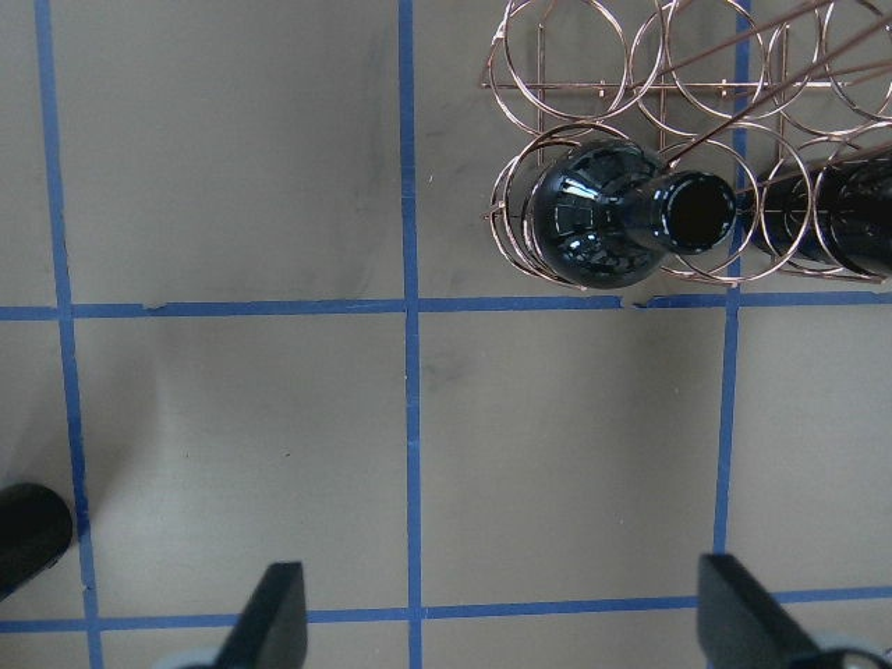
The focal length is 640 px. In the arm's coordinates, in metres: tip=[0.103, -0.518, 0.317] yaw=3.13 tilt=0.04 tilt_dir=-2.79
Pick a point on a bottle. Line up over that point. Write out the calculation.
Bottle: pixel (605, 209)
Going straight down, the gripper lands at: (449, 380)
Error right in the image ≈ 0.063 m
Error up in the image ≈ 0.103 m
Image right, in the arm's axes = (cos(yaw), sin(yaw)) = (cos(3.13), sin(3.13)) = (-1.000, 0.012)
Image up, in the arm's axes = (-sin(yaw), cos(yaw)) = (-0.012, -1.000)
Move = error right × image right + error up × image up = 0.063 × (-1.000, 0.012) + 0.103 × (-0.012, -1.000) = (-0.064, -0.102) m
Goal = tip + move = (0.103, -0.518) + (-0.064, -0.102) = (0.039, -0.620) m
Length of the move = √((-0.064)² + (-0.102)²) = 0.120 m
Lined up before the move (within 0.02 m)? 0.120 ≥ 0.02, so no
